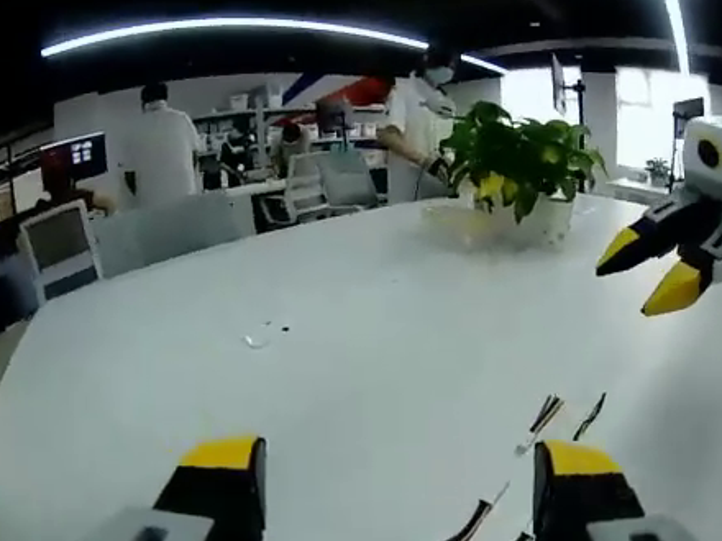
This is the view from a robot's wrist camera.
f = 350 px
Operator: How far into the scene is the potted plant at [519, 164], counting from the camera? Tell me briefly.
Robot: About 24.5 in.
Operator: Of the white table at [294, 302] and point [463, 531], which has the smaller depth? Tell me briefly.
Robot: Point [463, 531], by the look of it.
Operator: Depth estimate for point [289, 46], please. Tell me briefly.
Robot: The camera is 184.0 in from point [289, 46].
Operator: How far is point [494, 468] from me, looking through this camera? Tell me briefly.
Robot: It's 8.4 in away.
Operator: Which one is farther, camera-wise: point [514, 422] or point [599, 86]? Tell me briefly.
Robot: Farther: point [599, 86]
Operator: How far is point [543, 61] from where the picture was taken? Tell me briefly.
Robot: Close to 164.6 in.
